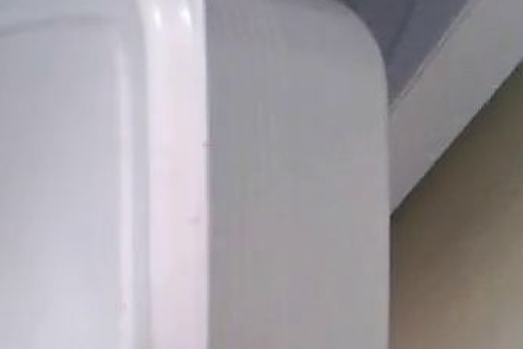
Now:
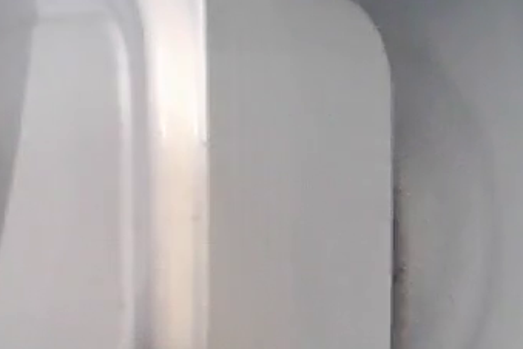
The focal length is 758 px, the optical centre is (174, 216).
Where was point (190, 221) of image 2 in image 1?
moved
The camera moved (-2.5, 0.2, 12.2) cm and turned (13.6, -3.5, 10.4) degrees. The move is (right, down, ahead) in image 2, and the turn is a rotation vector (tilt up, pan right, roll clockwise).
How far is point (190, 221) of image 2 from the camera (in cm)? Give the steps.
Match in image 1: it moved, so can't triangulate
Depth by eye ≈ 11.8 cm
